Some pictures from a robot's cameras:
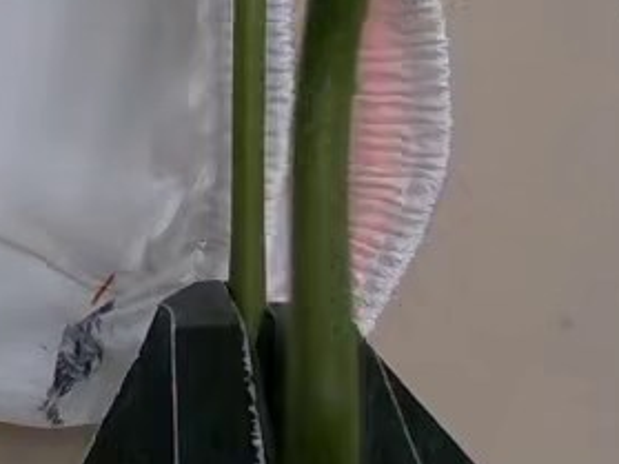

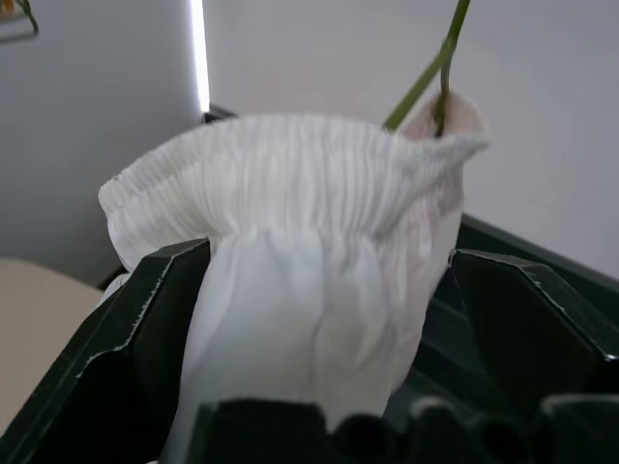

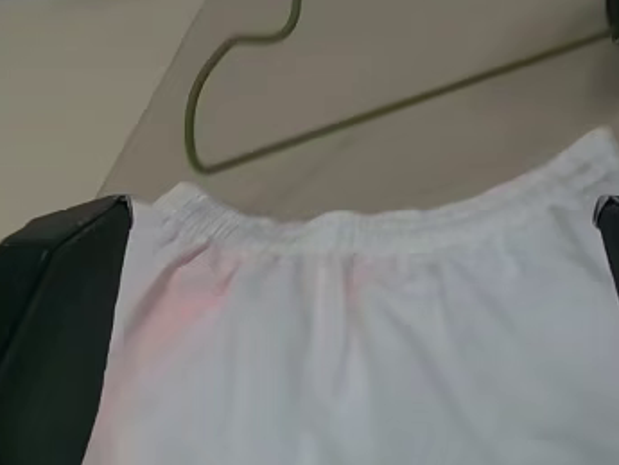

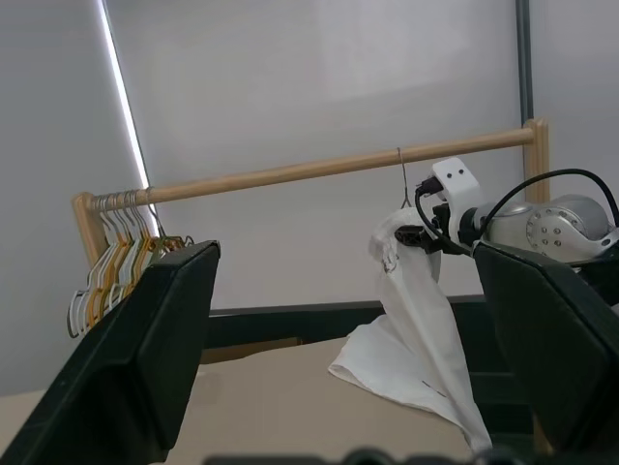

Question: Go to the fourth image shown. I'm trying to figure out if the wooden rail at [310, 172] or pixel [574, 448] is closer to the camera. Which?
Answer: pixel [574, 448]

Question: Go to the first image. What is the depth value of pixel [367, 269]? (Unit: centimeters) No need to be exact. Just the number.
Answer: 13

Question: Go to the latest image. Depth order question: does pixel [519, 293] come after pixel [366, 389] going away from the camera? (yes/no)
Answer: No.

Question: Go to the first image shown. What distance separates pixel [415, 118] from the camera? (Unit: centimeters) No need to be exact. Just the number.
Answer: 14

